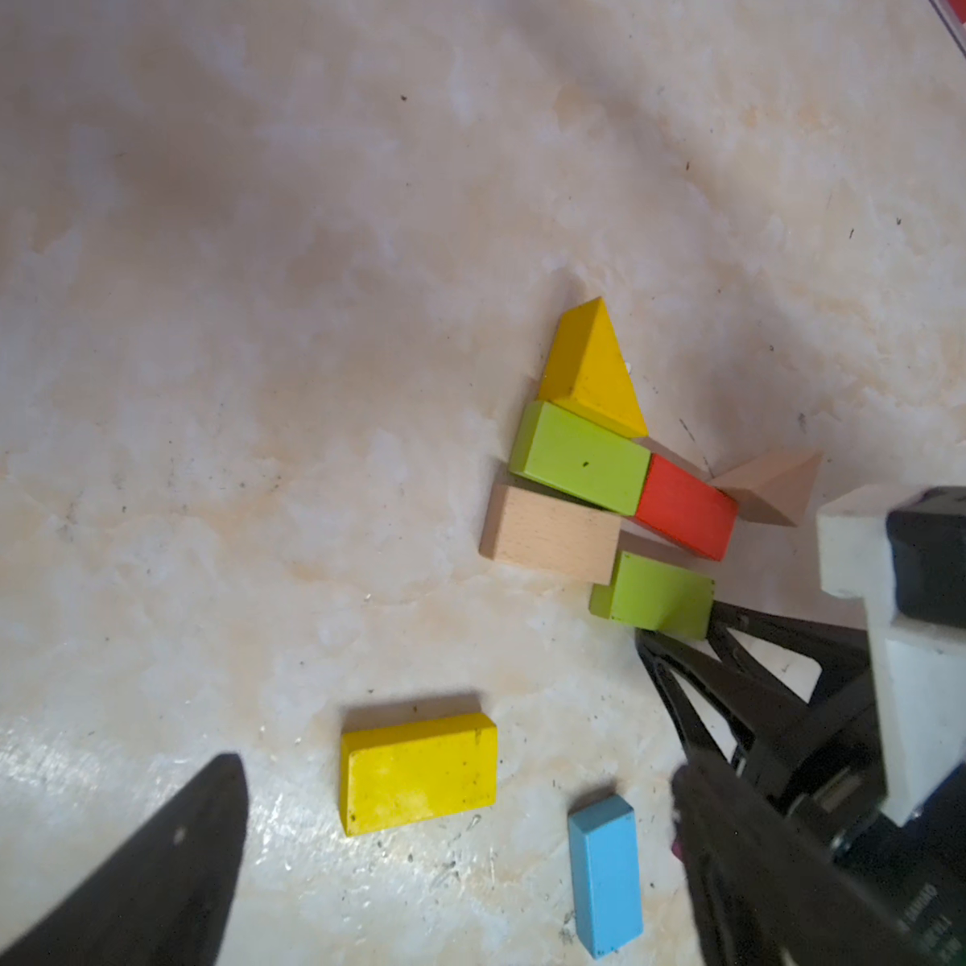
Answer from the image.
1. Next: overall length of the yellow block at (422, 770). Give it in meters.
0.061 m
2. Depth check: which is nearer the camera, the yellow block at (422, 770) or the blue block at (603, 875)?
the yellow block
